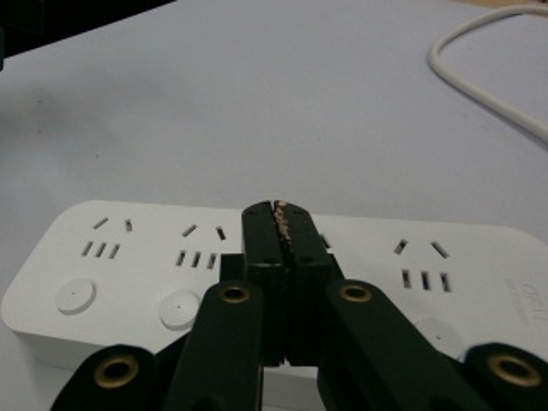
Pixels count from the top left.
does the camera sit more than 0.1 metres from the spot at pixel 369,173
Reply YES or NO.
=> YES.
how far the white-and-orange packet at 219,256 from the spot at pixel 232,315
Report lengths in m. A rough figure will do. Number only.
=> White-and-orange packet not visible.
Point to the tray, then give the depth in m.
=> No tray in this image.
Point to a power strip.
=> 134,257
